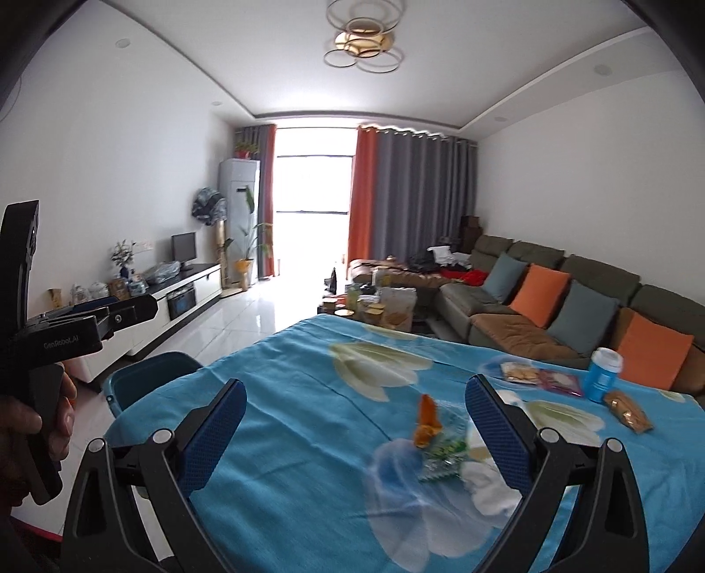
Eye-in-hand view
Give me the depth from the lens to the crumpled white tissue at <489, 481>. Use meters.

Looks like 0.192 meters.

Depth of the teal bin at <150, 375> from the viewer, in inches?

Approximately 16.6 inches.

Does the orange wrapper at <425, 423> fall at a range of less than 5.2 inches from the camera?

no

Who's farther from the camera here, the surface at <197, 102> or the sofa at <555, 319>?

It would be the surface at <197, 102>.

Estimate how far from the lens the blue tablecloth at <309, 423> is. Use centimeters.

27.4 centimeters, roughly.

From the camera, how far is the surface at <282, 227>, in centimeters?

Estimated at 415.7 centimeters.

